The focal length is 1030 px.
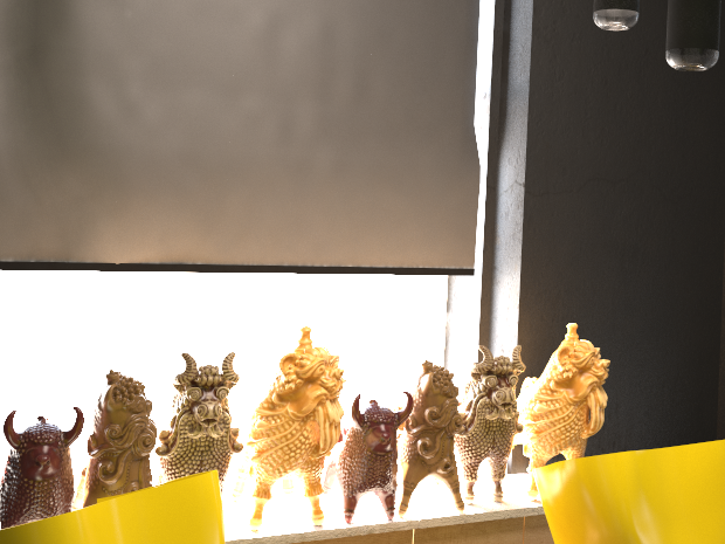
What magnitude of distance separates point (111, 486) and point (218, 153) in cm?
128

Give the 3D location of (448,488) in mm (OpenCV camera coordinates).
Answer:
(300, 746, 3683)

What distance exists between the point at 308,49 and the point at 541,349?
5.08 ft

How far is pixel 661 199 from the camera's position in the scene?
4497mm

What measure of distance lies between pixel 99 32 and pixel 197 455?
1.49 m

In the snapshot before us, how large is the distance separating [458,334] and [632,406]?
0.81 m

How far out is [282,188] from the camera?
3.96 metres

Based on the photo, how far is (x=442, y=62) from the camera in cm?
422

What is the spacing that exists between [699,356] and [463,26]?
1.83 metres

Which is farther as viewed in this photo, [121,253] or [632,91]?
[632,91]

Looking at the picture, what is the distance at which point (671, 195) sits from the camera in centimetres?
452

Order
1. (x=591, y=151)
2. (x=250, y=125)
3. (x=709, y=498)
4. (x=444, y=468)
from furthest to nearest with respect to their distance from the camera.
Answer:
(x=591, y=151), (x=250, y=125), (x=444, y=468), (x=709, y=498)

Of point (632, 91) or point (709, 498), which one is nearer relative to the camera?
point (709, 498)

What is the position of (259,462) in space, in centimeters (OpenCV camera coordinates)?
(-33, 60, 338)

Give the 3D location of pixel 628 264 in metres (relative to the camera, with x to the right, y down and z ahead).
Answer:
(1.15, -0.03, 4.45)

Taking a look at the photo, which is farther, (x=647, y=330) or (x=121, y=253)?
(x=647, y=330)

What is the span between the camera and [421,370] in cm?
363

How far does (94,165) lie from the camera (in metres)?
3.63

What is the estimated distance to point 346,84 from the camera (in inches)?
159

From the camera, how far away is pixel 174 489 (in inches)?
104

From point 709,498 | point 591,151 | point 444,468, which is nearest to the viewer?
point 709,498

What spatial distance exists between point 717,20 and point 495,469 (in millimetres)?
1980

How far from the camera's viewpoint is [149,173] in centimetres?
372
